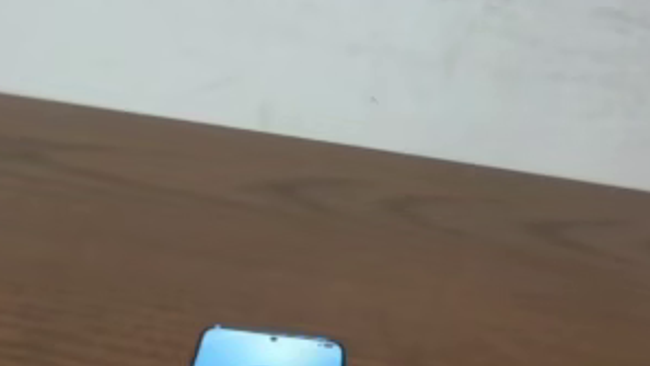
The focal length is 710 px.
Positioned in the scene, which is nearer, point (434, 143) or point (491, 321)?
point (491, 321)

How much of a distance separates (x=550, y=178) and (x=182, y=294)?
35.9 centimetres

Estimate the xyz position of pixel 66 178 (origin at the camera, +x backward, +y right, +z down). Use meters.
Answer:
(-0.505, -0.181, -0.002)

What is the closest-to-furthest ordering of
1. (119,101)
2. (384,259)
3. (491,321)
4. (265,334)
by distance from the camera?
1. (265,334)
2. (491,321)
3. (384,259)
4. (119,101)

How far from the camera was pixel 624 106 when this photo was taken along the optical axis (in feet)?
1.974

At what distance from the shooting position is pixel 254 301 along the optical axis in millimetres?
405

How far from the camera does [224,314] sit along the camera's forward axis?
39.1 centimetres

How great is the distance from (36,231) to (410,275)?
23.5 cm

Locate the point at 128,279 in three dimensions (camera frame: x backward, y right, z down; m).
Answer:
(-0.409, -0.113, 0.056)

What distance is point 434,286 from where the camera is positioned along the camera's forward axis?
44.4 cm

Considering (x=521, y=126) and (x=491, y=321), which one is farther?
(x=521, y=126)

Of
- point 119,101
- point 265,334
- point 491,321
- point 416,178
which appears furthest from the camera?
point 119,101

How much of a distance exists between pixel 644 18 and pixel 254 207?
0.342 meters

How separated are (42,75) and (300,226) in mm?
282

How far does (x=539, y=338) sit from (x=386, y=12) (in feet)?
0.959

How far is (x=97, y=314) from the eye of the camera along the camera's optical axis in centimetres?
37.7

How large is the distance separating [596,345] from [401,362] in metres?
0.126

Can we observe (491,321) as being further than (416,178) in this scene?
No

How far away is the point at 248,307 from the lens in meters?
0.400

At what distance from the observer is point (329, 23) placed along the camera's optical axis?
584 mm

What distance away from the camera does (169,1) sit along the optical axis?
58.5 centimetres

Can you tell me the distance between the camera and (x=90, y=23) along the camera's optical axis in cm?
59.5

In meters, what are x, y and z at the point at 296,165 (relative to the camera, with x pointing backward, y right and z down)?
(-0.573, -0.022, -0.013)
